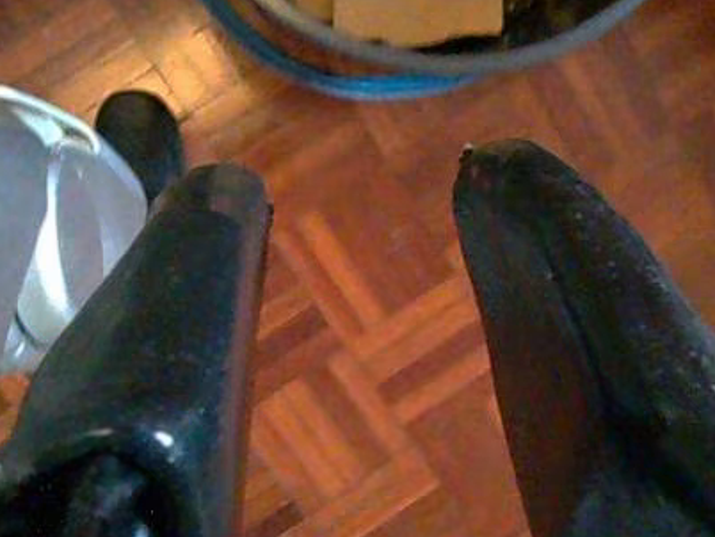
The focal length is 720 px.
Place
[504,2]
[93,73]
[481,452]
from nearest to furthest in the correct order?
[504,2]
[93,73]
[481,452]

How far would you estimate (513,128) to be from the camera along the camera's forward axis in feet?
2.141

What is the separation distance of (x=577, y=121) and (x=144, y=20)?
395mm

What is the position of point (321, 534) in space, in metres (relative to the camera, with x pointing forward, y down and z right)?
(0.722, 0.263, -0.036)

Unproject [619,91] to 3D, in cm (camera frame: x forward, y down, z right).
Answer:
(66.0, -16.5, 24.5)

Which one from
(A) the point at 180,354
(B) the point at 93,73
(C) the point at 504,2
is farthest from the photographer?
(B) the point at 93,73

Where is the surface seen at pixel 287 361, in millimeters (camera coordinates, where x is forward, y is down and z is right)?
(679, 88, -66)

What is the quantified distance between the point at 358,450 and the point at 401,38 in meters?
0.423

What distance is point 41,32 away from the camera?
1.907ft

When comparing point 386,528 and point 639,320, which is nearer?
point 639,320

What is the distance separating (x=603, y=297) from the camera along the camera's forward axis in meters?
0.063

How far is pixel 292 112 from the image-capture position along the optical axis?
624 millimetres

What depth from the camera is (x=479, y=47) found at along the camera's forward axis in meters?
0.432

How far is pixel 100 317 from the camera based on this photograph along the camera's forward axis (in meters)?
0.063

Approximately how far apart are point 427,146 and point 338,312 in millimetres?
173

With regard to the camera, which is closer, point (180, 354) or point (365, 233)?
point (180, 354)

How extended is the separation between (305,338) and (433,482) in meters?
0.198

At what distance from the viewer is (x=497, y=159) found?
0.089 m

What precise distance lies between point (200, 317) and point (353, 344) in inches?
24.52

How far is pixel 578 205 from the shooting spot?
0.073 meters

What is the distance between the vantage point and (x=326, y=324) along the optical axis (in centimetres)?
67.5

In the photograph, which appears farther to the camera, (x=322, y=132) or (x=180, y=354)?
(x=322, y=132)

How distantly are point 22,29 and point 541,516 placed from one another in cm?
62.6
